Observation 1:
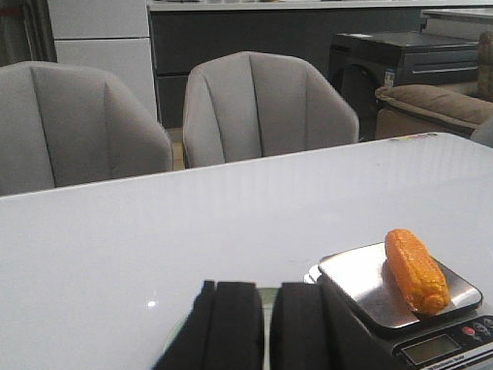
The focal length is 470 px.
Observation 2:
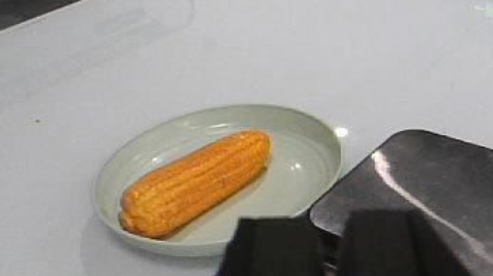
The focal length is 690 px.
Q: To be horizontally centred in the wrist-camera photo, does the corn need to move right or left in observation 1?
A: Left.
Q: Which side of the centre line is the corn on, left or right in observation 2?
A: Left.
